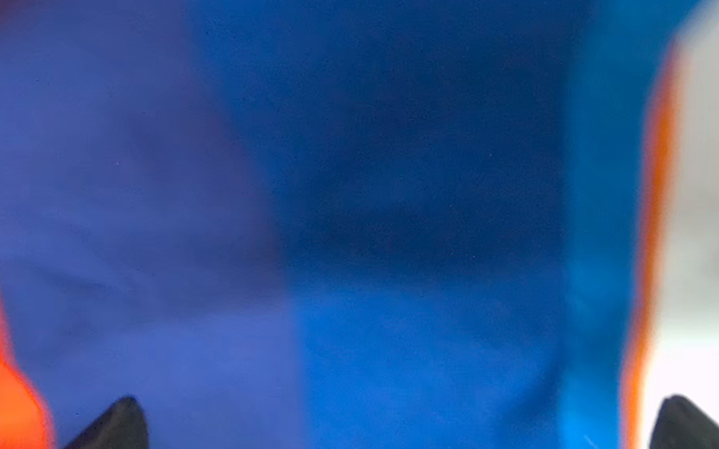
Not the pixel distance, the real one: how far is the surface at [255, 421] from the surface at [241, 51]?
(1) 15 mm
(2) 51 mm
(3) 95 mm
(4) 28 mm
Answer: 3
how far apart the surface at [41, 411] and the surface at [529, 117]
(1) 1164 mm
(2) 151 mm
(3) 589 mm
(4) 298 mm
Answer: 2
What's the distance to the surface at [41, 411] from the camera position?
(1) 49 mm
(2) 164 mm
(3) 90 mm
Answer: 2
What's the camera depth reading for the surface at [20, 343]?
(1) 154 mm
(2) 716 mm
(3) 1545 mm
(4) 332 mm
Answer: 1
